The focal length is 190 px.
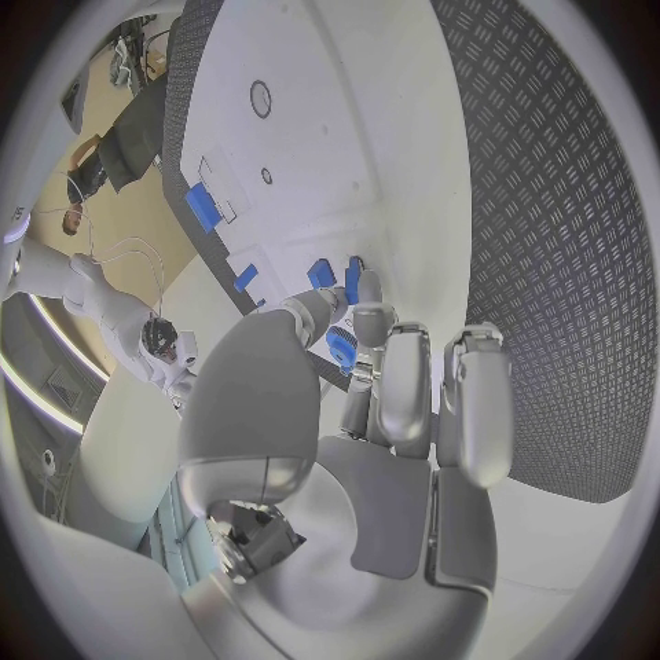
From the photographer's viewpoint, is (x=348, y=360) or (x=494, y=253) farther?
(x=348, y=360)

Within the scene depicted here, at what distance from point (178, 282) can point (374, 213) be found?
1.493m

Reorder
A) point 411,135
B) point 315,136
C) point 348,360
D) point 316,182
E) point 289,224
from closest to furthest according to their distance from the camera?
point 411,135 → point 315,136 → point 316,182 → point 289,224 → point 348,360

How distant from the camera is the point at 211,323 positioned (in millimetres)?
1226

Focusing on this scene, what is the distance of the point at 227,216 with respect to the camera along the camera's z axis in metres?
0.181

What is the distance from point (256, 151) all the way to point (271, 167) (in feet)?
0.066

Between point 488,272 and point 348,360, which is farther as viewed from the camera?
point 348,360

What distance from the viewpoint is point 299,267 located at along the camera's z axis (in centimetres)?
19.6

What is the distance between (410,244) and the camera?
0.339ft

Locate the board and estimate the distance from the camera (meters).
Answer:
[318, 153], 0.090 meters

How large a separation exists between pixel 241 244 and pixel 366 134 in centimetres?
24.1

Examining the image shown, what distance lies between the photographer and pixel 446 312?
11.8 cm

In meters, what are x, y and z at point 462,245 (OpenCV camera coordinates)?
(0.070, -0.038, 0.083)

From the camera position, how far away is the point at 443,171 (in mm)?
66

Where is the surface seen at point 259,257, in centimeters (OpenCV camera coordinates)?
(-9.6, -7.9, 22.6)

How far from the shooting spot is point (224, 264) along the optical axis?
0.394 meters

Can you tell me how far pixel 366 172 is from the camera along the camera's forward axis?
0.084 m

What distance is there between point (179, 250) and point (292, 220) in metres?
1.390
